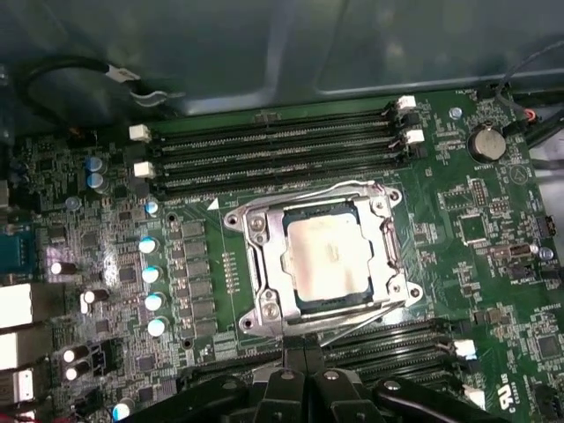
(1) Does the locking levers at (368, 318) lie beyond 390 millimeters of the camera?
A) Yes B) No
Solution: B
(2) am i right that point (374, 336) is further from camera than point (39, 85)
A) Yes B) No
Solution: A
(3) Is the gap between the camera and point (433, 271) smaller than 90 millimeters?
A) No B) Yes
Solution: A
(4) Depth to the cpu cover at (263, 255), please.
A) 186 millimeters B) 55 millimeters C) 341 millimeters D) 101 millimeters
Solution: A
(5) What distance is there between point (374, 336) and the locking levers at (368, 318), in mm?
Solution: 10 millimeters
(6) i need the depth for point (96, 341)
A) 174 millimeters B) 94 millimeters
Solution: A
(7) Depth reading at point (257, 294)?
A) 275 millimeters B) 182 millimeters C) 416 millimeters
Solution: B
